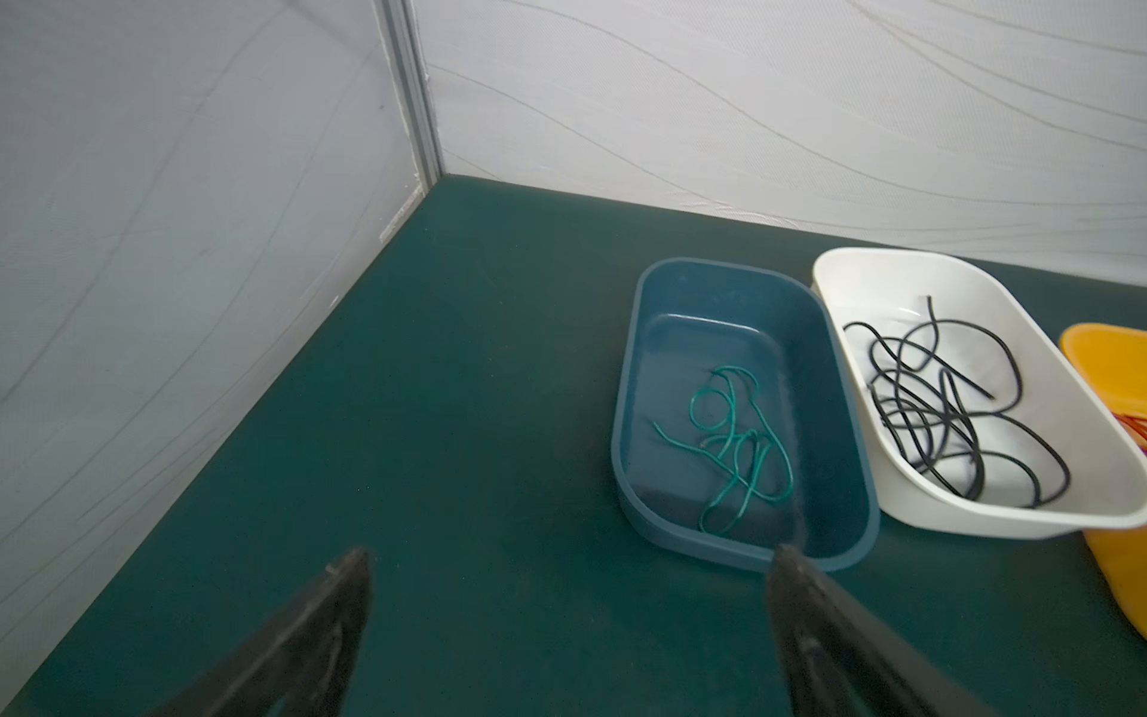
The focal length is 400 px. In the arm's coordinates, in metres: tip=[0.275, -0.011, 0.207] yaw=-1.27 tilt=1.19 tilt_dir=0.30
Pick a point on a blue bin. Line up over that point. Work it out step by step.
Blue bin: at (626, 398)
Going straight down, the gripper lands at: (555, 670)
Offset right in the picture: about 0.050 m
Offset up in the picture: about 0.142 m
Picture right, in the arm's axes = (cos(yaw), sin(yaw)) = (cos(-1.27), sin(-1.27)) = (0.296, -0.955)
Picture up, in the arm's axes = (-sin(yaw), cos(yaw)) = (0.955, 0.296)
Move = offset right * picture right + offset up * picture up = 0.050 * (0.296, -0.955) + 0.142 * (0.955, 0.296) = (0.150, -0.006) m
New position = tip + move = (0.275, -0.011) + (0.150, -0.006) = (0.425, -0.017) m
Distance to move = sqrt(0.150^2 + (-0.006)^2) = 0.150 m
Lined up before the move (within 0.02 m)? 0.150 >= 0.02, so no
